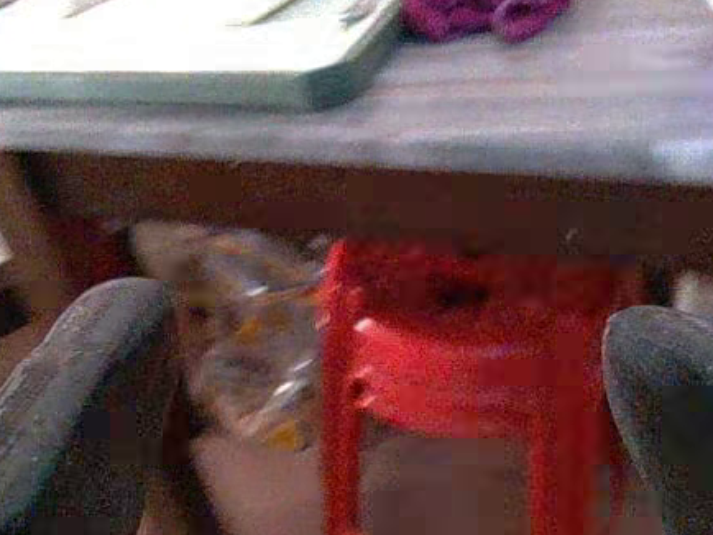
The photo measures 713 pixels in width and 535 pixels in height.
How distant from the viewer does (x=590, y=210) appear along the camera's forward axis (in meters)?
0.336

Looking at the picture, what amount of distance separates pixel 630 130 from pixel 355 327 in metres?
0.358

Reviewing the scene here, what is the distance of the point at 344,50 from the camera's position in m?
0.376

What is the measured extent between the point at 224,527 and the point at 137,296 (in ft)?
2.831

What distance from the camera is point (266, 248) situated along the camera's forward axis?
915mm

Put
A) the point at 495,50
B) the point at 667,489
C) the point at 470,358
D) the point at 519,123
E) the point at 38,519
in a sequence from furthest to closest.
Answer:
1. the point at 470,358
2. the point at 495,50
3. the point at 519,123
4. the point at 667,489
5. the point at 38,519

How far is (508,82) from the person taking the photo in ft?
1.227

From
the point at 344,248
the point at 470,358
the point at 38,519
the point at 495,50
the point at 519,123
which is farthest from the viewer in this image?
the point at 344,248

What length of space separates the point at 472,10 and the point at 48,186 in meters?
0.319

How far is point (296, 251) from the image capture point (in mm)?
901

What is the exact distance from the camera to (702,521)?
0.077 meters

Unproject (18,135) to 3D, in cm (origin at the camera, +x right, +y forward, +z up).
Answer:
(-20.8, 40.8, 8.1)

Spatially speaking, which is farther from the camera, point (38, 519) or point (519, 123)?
point (519, 123)

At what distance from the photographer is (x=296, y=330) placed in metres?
0.901

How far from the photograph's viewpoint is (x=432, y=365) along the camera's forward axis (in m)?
0.586

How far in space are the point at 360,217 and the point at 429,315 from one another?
0.231 meters

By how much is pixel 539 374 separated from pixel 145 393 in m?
0.531

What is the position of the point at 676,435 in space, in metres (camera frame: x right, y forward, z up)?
(0.040, 0.083, -0.021)

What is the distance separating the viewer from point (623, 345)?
0.315 ft

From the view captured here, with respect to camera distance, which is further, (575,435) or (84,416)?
(575,435)

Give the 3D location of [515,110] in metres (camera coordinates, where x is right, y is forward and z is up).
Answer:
(0.081, 0.345, 0.081)

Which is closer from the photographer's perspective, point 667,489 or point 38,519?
point 38,519

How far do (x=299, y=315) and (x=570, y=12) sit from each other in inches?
21.09
